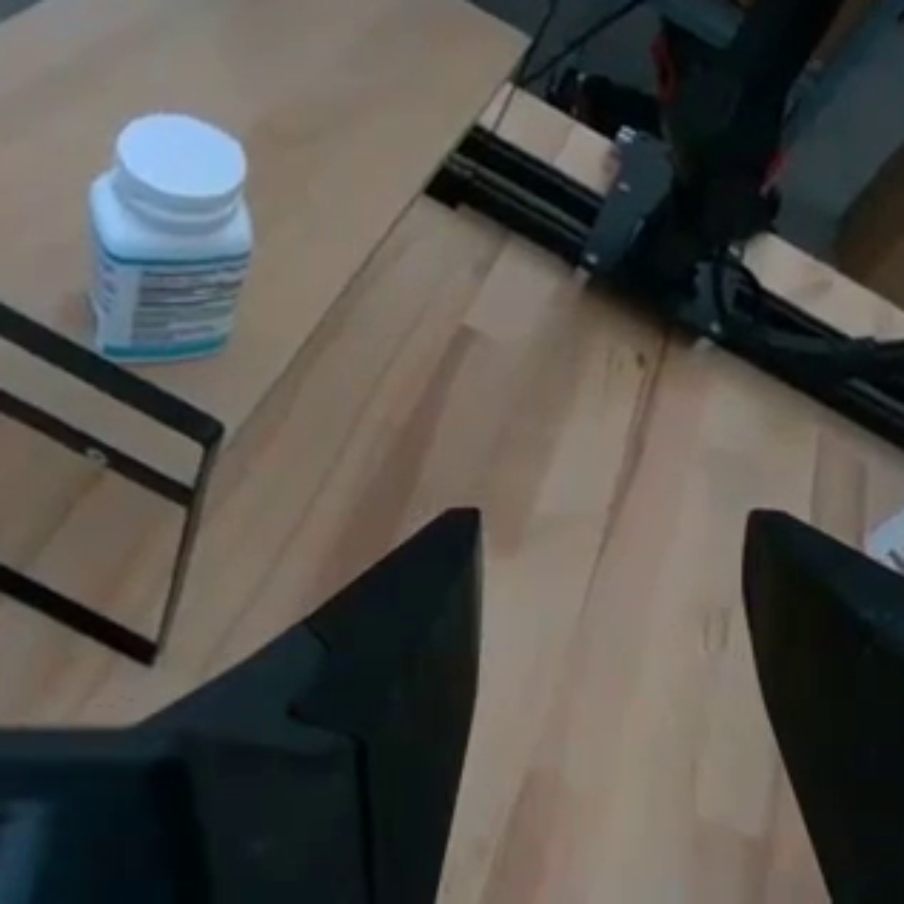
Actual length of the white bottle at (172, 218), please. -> It measures roughly 8.8 cm.
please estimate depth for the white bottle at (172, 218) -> 28.7 cm.
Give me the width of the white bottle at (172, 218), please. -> Best guess: 4.8 cm.
